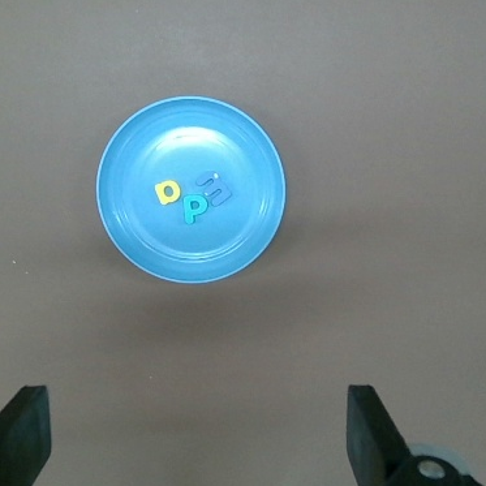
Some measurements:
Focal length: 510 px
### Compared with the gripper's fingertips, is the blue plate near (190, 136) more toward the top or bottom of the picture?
The blue plate near (190, 136) is nearer the top of the picture than the gripper's fingertips.

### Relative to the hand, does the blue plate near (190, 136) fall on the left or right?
To reach the blue plate near (190, 136), the hand has to go left.

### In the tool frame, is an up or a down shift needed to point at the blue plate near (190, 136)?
For pointing at the blue plate near (190, 136), the required vertical shift in the gripper's own frame is up.

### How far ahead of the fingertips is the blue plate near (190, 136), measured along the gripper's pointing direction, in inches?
Depth-wise, along the approach, the blue plate near (190, 136) lies in front of the fingers by 15.2 inches.

